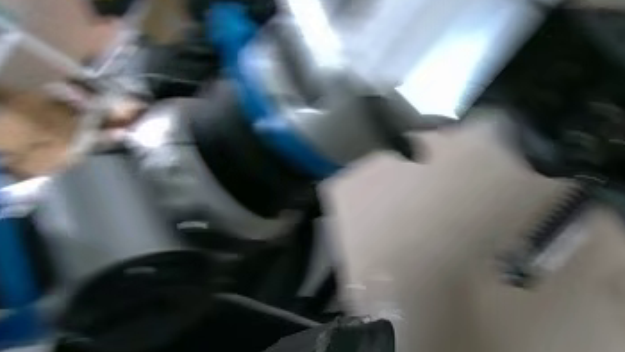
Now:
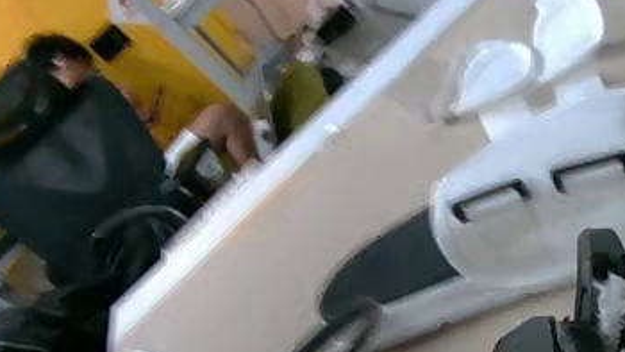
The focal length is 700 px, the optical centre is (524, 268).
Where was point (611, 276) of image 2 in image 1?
moved
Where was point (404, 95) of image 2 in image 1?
out of view
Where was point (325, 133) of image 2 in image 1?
out of view
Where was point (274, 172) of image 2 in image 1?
out of view
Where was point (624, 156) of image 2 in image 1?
out of view
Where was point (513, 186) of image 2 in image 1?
out of view
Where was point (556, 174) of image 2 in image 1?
out of view
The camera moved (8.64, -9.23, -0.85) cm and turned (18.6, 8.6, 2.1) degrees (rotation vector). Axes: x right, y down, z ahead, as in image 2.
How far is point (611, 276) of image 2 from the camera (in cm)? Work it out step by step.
Same point in image 1: it moved, so can't triangulate
Estimated depth: about 9.1 cm
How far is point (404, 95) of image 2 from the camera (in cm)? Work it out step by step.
Same point in image 1: out of view, so can't triangulate
Estimated depth: about 66.2 cm
